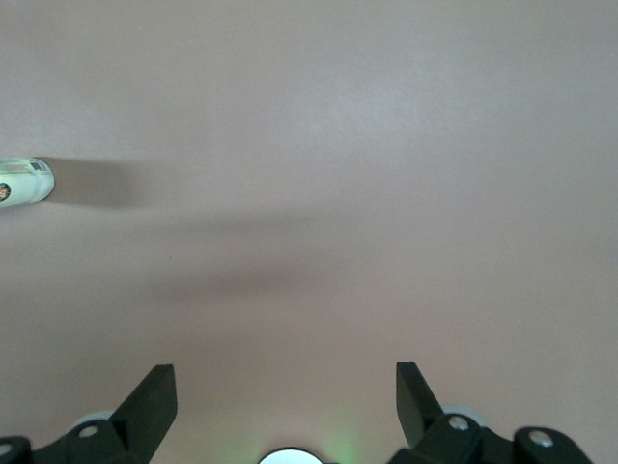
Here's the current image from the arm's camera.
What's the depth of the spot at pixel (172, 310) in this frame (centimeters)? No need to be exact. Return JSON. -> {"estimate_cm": 66}
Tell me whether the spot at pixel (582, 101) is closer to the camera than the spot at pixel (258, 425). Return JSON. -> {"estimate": true}
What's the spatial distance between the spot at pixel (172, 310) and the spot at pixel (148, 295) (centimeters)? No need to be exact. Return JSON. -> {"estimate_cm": 5}
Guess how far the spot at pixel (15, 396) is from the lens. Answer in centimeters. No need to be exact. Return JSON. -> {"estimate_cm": 70}
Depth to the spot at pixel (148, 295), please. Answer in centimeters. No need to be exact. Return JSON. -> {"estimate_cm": 66}
